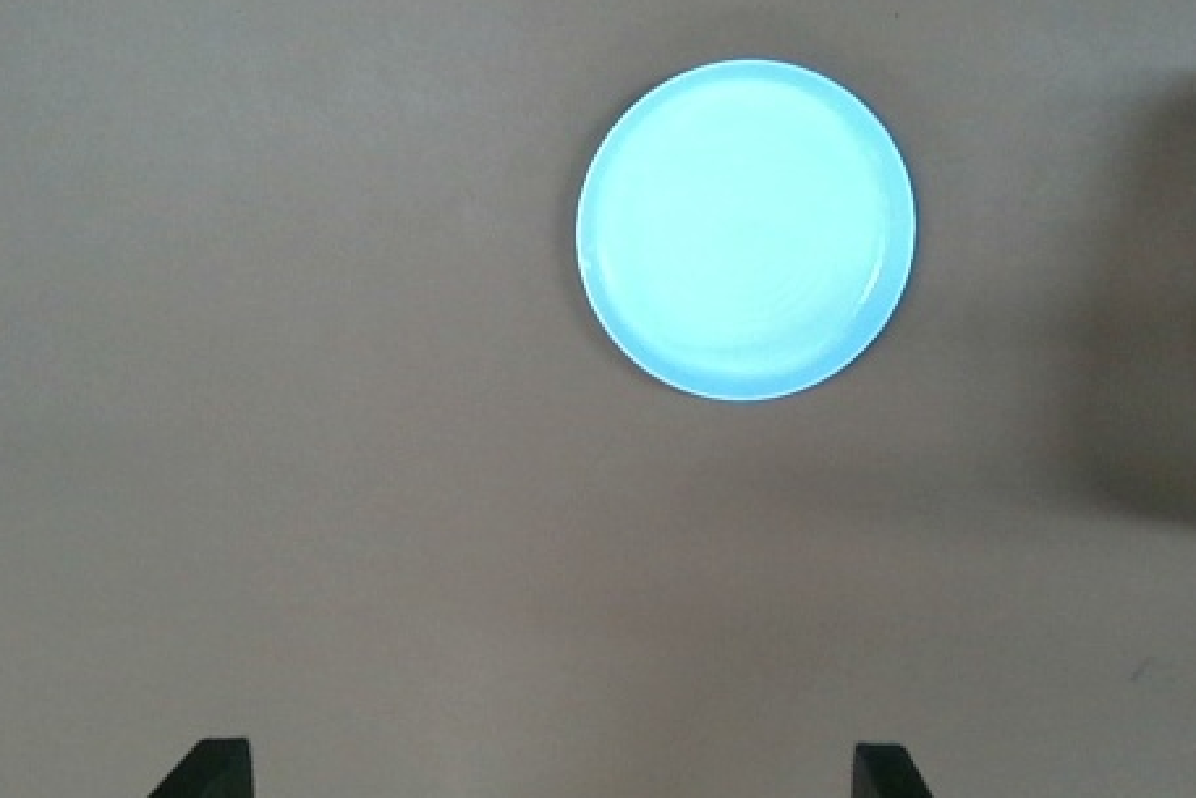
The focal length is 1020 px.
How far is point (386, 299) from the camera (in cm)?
58.9
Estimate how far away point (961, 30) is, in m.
0.543
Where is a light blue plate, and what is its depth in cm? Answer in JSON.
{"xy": [749, 202], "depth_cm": 56.3}
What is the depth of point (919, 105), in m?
0.553
